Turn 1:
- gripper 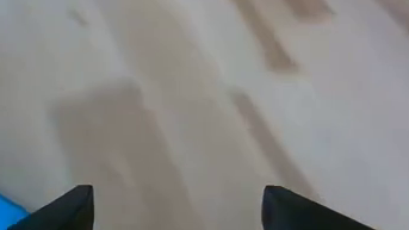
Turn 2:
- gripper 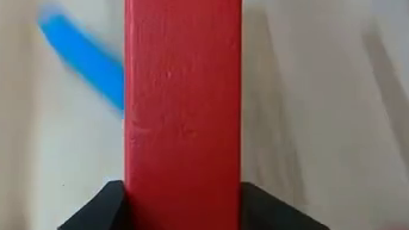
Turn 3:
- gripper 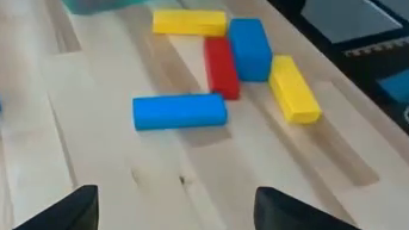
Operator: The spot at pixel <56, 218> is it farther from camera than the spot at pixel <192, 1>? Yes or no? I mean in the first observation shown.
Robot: no
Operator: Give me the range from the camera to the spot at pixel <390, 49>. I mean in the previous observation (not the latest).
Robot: around 20.3 cm
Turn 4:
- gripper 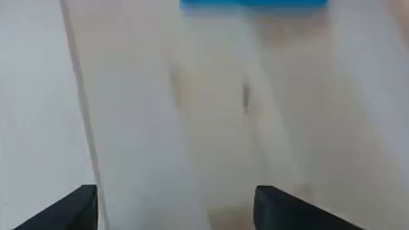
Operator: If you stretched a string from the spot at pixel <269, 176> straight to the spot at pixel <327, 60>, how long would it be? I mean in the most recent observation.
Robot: around 6.8 cm
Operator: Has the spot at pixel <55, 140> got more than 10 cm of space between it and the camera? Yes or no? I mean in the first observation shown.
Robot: yes
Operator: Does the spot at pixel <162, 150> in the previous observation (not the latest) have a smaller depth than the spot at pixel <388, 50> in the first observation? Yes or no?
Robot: no
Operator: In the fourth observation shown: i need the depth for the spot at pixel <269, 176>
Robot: around 17.6 cm
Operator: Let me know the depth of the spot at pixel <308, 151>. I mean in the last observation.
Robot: around 18.4 cm
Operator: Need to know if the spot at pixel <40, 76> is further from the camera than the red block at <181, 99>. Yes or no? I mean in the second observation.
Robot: yes
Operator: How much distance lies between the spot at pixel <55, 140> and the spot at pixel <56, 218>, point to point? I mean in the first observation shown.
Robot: around 10.8 cm
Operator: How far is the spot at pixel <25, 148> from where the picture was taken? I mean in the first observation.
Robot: around 17.1 cm
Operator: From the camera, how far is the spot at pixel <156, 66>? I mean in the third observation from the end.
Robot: around 9.7 cm
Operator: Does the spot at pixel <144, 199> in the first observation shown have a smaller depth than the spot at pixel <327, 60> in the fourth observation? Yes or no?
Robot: yes
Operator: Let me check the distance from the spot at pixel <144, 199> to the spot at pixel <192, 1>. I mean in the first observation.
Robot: around 12.4 cm
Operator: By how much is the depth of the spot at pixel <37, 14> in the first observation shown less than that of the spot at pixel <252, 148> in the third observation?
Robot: 10.4 cm
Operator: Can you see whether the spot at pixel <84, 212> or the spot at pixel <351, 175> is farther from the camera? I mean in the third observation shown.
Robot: the spot at pixel <351, 175>
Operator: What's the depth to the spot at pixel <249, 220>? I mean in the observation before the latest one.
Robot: around 26.9 cm
